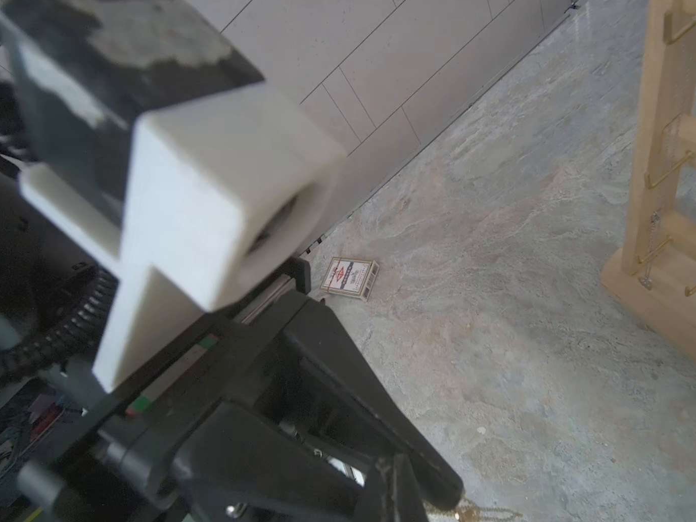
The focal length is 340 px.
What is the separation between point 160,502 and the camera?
9.9cm

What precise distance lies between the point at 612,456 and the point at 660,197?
21.3 cm

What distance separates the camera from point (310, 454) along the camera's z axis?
10.4cm

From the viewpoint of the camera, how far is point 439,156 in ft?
1.947

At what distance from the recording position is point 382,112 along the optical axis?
65.0cm

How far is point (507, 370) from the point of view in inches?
14.14

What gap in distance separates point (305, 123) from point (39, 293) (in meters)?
0.140

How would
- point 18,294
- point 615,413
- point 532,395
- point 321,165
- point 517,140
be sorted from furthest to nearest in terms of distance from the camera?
point 517,140 → point 532,395 → point 615,413 → point 18,294 → point 321,165

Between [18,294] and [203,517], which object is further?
[18,294]

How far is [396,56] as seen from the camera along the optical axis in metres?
0.602

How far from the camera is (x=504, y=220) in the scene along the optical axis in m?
0.454

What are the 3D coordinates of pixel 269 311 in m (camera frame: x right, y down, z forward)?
(-0.029, 0.018, 0.133)

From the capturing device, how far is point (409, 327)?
1.523 ft

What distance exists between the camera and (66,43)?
0.057m

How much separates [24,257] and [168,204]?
0.118 meters

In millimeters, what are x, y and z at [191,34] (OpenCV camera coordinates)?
(-28, -39, 69)

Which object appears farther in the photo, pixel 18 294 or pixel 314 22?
pixel 314 22

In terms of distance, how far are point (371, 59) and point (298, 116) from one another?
601mm

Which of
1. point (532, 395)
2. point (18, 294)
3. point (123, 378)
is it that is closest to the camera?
point (123, 378)

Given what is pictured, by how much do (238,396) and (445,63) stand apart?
0.683m

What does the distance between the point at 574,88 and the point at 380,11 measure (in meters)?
0.324

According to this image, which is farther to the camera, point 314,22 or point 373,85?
point 373,85

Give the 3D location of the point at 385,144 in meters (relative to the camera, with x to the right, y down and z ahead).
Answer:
(0.081, -0.216, 0.687)
